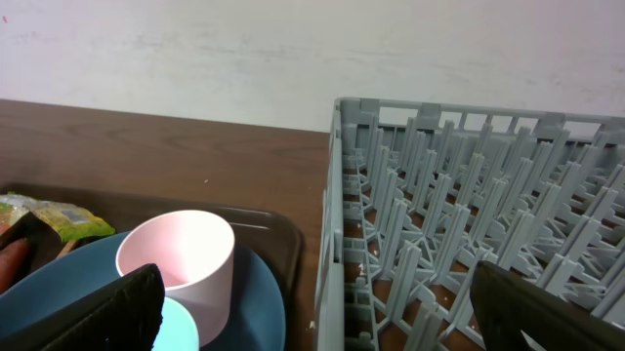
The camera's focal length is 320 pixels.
**How far should I advance the hand so its fingertips are level with the plate at x=81, y=272? In m, please. Answer in JSON.**
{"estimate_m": 0.122}

**what sideways move puts the gripper in line with the plate at x=81, y=272? In m, please. Answer in JSON. Positive means right.**
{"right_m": -0.183}

